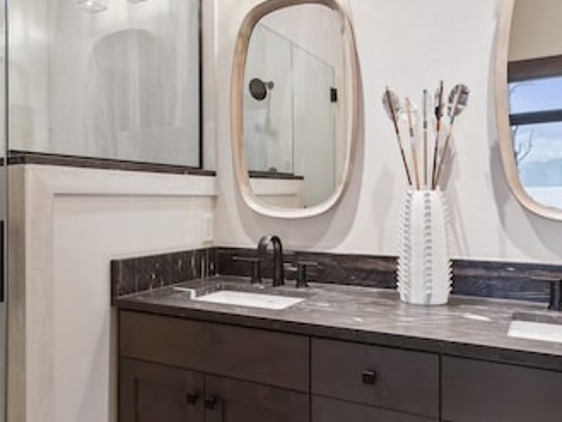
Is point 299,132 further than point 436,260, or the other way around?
point 299,132

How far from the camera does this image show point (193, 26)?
2150mm

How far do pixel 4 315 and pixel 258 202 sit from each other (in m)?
1.02

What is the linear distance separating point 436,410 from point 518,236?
0.70 m

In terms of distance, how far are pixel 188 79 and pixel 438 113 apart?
112 cm

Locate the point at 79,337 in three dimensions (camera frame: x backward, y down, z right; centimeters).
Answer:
(-155, 40, -64)

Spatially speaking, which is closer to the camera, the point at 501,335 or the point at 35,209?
the point at 501,335

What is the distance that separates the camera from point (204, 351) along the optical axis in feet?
4.88

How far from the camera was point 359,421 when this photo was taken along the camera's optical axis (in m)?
1.25

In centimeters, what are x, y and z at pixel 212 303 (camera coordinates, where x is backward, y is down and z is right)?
(-160, 30, -22)

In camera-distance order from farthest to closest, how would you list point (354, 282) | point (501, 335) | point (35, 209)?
point (354, 282)
point (35, 209)
point (501, 335)

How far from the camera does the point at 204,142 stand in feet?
7.16

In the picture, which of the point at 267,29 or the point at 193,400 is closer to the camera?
the point at 193,400

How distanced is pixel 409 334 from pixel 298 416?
40 cm

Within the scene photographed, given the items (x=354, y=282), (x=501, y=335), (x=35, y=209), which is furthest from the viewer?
(x=354, y=282)

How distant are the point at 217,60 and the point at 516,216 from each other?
55.1 inches

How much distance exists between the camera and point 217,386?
147 centimetres

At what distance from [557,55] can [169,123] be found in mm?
1483

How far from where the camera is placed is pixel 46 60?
78.5 inches

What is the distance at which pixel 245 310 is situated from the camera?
1472 mm

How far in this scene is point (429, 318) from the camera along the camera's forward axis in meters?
1.37

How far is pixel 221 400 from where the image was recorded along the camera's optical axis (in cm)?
146

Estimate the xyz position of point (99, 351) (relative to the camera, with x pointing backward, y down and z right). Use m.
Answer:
(-1.63, 0.47, -0.60)
